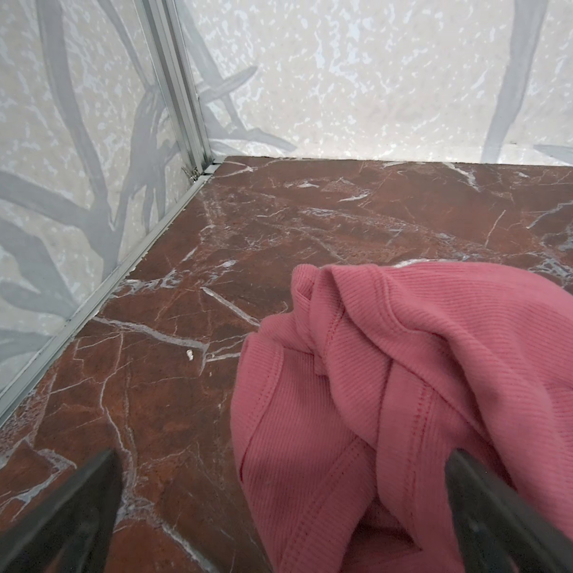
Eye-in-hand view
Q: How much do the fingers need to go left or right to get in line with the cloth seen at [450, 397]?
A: Right 61 millimetres
